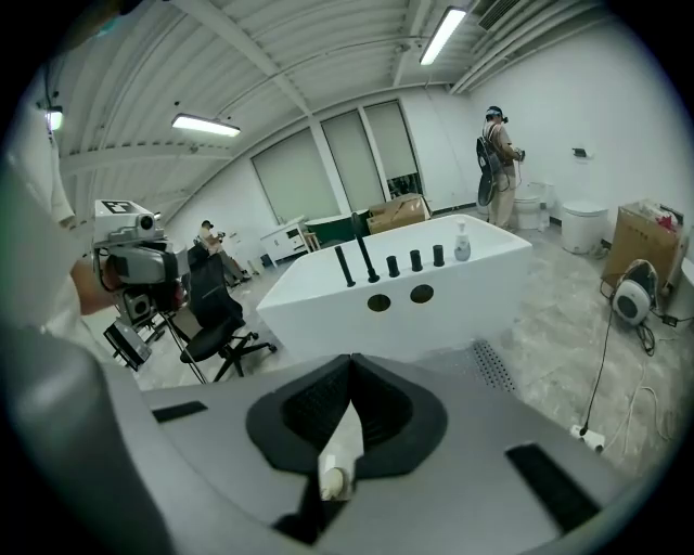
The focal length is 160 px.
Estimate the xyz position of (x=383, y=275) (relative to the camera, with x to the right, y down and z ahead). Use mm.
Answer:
(142, -3, 708)

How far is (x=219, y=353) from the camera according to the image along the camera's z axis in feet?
3.534

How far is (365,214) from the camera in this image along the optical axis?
2.805m

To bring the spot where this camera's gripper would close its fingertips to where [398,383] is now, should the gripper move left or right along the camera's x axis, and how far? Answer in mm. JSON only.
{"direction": "right", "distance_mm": 30}

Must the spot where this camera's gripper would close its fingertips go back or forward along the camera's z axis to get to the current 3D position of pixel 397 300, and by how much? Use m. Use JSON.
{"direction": "forward", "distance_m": 0.608}

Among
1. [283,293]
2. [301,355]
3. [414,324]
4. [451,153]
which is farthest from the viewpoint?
[451,153]

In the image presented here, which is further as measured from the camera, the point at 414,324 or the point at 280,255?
the point at 280,255

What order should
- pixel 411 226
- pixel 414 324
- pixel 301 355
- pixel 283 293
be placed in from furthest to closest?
pixel 411 226
pixel 301 355
pixel 283 293
pixel 414 324

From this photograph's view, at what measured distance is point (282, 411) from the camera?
53mm

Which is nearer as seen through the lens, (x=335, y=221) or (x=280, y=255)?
(x=335, y=221)

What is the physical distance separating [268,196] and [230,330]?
333.4 centimetres

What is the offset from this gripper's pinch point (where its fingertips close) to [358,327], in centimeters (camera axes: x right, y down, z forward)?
(4.6, 21.2, 72.0)

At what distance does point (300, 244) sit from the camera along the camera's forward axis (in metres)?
3.276

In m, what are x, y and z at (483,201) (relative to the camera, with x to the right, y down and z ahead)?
(1.699, -0.972, 1.665)

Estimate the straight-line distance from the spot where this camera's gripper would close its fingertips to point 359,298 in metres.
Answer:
0.627

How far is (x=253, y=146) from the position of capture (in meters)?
2.679

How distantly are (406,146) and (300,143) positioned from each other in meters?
2.108

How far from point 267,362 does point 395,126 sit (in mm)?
4182

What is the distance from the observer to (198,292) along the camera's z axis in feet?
3.791

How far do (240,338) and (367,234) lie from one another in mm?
2401

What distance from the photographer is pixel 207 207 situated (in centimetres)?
328.8

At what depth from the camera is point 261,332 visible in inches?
63.23

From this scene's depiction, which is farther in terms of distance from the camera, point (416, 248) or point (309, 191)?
point (309, 191)

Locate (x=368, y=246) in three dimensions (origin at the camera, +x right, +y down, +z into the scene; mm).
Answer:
(117, -202, 1090)

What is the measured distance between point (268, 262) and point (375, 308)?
3.895 metres

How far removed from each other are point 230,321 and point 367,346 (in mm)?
1027

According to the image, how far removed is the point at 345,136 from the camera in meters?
2.680
